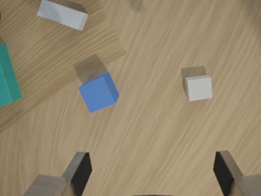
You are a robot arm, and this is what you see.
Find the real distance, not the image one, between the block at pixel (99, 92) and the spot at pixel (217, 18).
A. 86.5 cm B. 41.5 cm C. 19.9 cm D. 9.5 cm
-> C
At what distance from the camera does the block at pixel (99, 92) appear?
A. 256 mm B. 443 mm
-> A
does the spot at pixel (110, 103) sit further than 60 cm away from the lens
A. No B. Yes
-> A
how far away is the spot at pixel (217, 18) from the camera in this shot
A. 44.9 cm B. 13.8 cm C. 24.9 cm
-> C
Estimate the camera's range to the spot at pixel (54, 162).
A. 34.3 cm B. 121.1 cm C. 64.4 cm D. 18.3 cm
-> A
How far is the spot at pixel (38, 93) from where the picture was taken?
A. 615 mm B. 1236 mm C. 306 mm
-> C
